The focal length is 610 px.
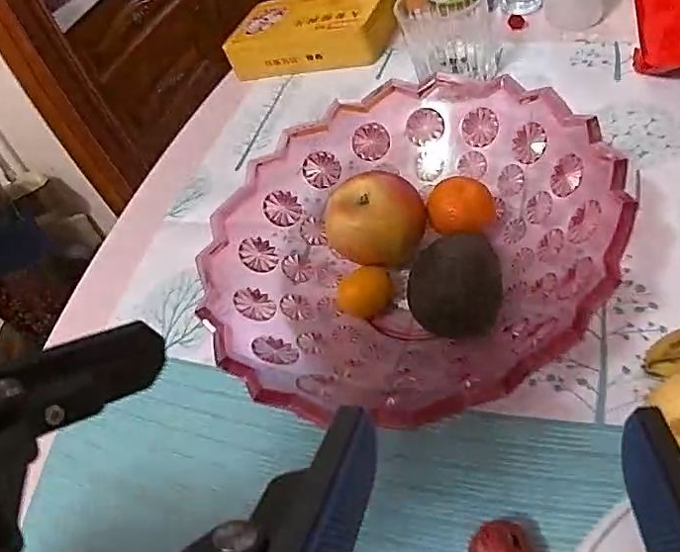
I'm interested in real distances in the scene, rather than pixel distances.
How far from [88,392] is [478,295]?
243 mm

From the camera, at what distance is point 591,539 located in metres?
0.272

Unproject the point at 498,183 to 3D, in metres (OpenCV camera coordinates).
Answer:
(0.111, -0.066, 0.415)

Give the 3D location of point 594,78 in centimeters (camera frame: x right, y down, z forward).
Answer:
(21.8, -17.7, 48.1)

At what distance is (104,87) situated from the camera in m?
1.343

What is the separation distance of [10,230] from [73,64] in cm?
117.1

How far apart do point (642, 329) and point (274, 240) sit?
255 millimetres

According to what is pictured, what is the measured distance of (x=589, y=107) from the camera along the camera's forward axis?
1.505 ft

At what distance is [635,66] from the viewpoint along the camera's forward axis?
46.6 cm

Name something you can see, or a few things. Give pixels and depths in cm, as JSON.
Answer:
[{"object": "pink bowl", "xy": [259, 364], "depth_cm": 34.4}, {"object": "apple", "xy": [375, 216], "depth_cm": 38.6}]

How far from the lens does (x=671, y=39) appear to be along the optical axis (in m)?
0.416

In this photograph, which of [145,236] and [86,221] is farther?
[86,221]

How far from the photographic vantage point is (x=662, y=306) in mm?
333

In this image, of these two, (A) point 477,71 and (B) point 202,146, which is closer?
(A) point 477,71

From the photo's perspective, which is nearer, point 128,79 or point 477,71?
point 477,71

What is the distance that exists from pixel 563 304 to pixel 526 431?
77 millimetres

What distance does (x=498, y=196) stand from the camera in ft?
1.359

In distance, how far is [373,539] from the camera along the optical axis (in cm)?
31.8
